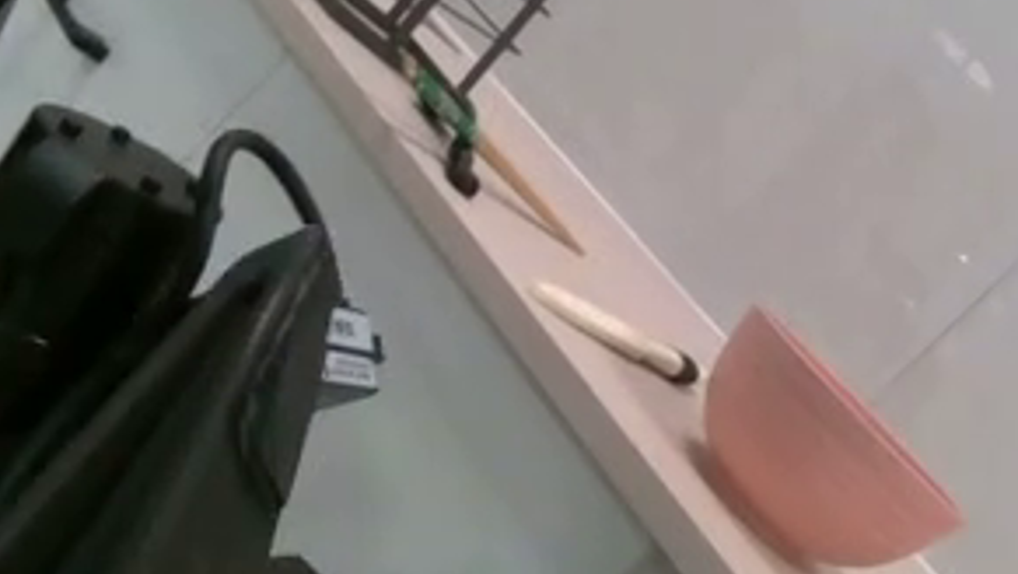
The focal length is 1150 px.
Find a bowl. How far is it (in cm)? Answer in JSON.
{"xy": [816, 467], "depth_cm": 50.9}
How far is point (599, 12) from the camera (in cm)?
142.9
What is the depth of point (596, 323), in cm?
56.6
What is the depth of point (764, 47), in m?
1.299
